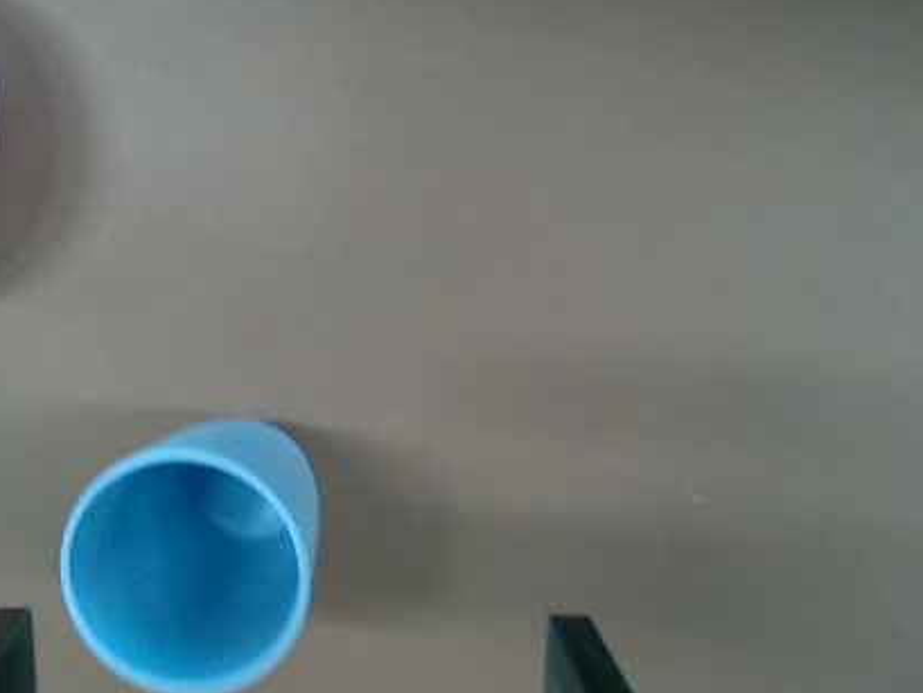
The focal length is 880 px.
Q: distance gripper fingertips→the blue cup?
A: approximately 19.8 cm
